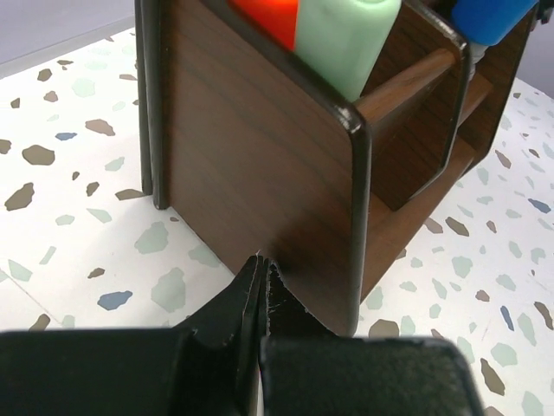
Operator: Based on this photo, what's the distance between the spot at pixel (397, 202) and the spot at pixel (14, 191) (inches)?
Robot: about 8.6 in
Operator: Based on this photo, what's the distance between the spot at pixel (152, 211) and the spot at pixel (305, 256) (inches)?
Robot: about 4.6 in
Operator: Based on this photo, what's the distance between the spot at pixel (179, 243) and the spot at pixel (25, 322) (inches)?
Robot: about 3.2 in
